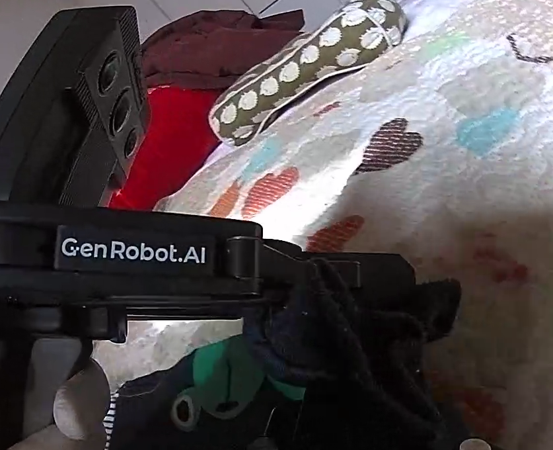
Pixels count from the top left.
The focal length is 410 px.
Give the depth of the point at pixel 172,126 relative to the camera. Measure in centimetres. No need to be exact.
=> 92
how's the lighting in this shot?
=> Uneven, with a bright overexposed patch on the bedding and dark shadows around the gripper.
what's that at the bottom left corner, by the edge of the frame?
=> part of a hand holding the gripper
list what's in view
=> black gripper, fingers, dark cloth, quilt, patterned pillow or bolster, red and maroon fabric
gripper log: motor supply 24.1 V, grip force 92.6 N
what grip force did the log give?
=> 92.6 N
